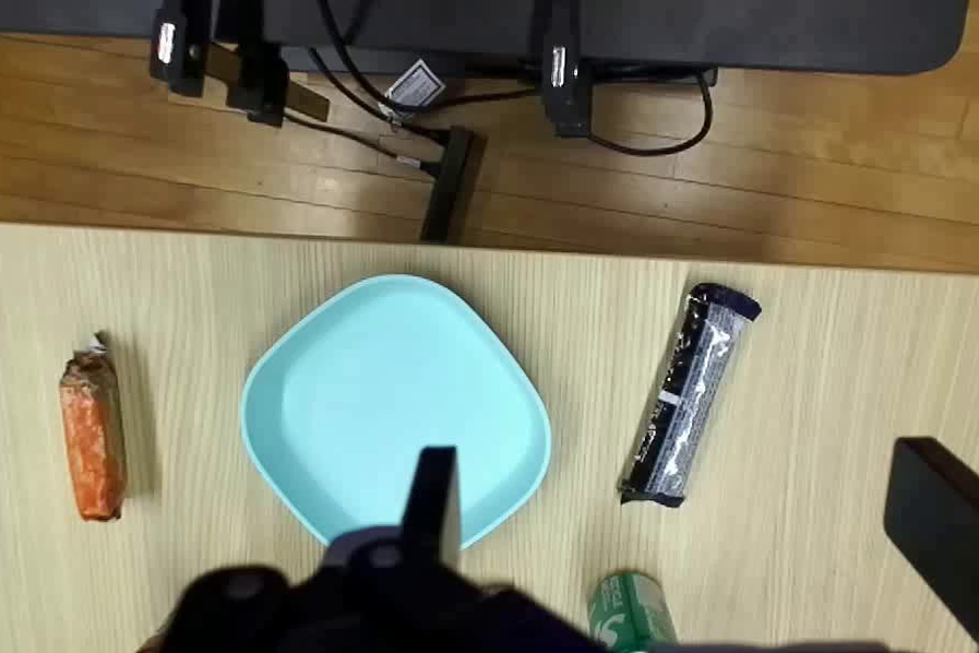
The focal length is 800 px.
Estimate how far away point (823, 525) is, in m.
0.563
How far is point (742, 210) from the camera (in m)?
1.224
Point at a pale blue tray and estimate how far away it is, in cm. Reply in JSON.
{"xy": [389, 378], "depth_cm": 54.8}
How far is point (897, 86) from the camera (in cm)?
116.9
